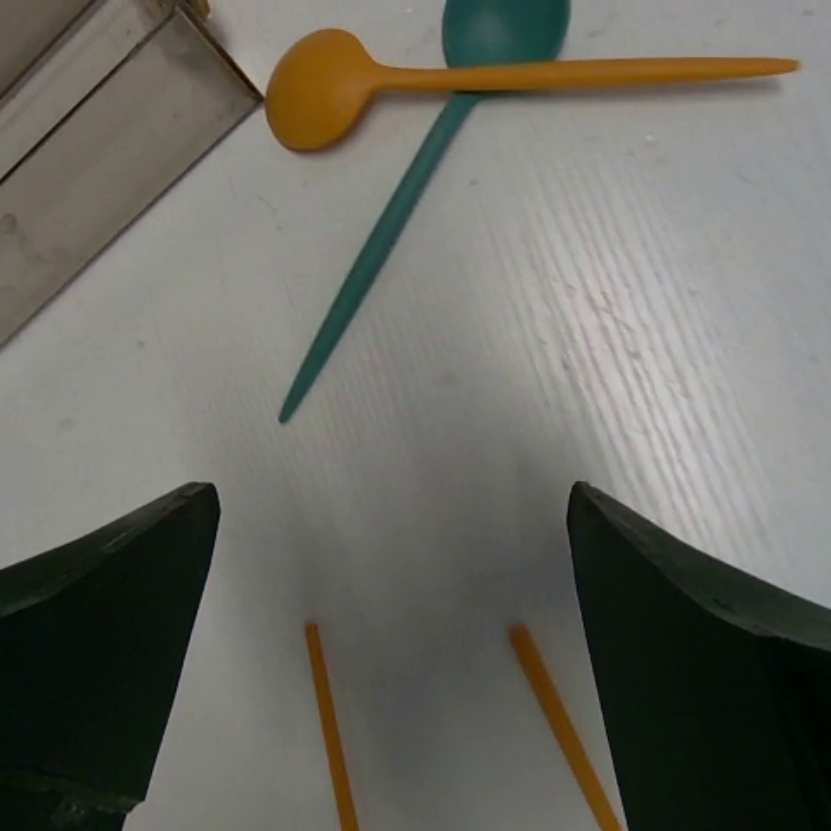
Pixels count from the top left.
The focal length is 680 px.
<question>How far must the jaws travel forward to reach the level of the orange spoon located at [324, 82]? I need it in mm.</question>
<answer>159 mm or so.</answer>
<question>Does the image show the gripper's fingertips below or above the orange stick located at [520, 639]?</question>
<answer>The gripper's fingertips appear above the orange stick located at [520, 639] in the image.</answer>
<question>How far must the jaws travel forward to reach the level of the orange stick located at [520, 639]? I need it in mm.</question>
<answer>9 mm or so.</answer>
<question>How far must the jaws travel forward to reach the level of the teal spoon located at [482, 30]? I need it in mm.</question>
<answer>162 mm or so.</answer>
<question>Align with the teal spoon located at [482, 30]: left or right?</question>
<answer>Right, judging by the image.</answer>
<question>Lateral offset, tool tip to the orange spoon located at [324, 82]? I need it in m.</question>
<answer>Close to 0.03 m left.</answer>
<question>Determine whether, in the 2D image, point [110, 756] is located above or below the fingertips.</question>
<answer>In the 2D image, point [110, 756] is below the fingertips.</answer>
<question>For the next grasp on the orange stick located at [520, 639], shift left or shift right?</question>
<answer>Right for the orange stick located at [520, 639].</answer>
